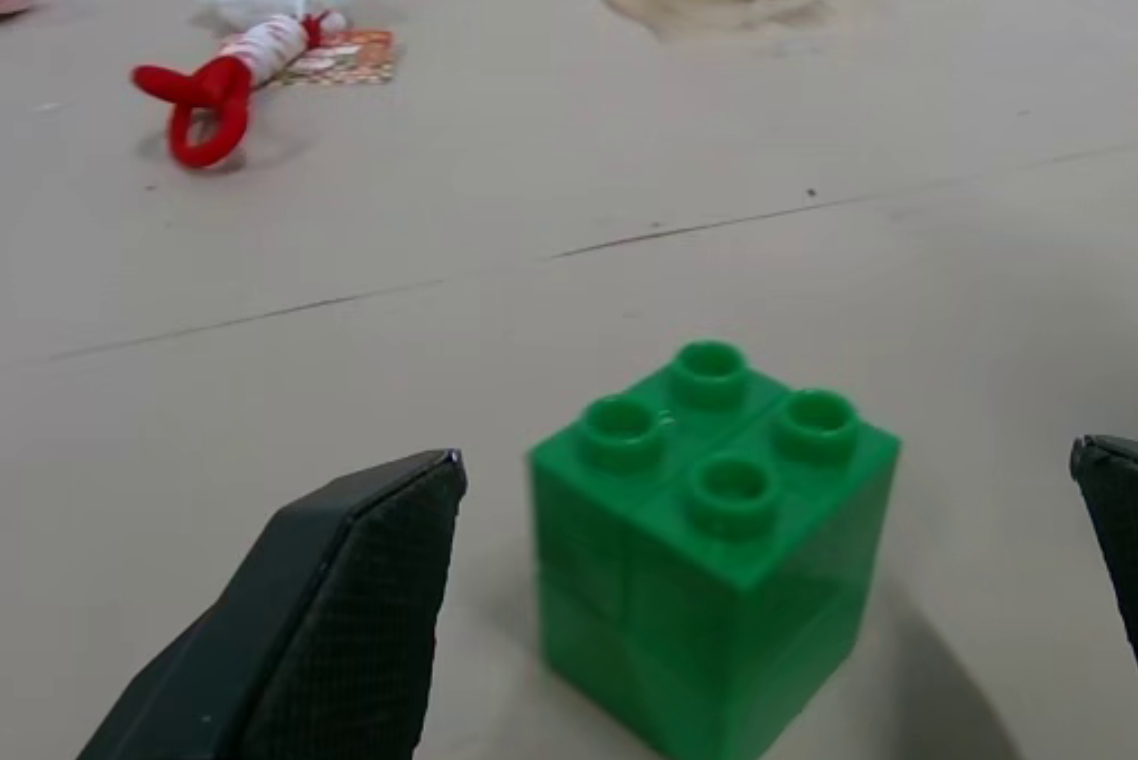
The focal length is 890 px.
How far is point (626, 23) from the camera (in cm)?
39.7
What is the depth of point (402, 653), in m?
0.083
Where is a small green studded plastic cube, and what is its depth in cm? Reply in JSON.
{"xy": [713, 550], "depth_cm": 8.9}
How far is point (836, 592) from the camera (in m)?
0.105
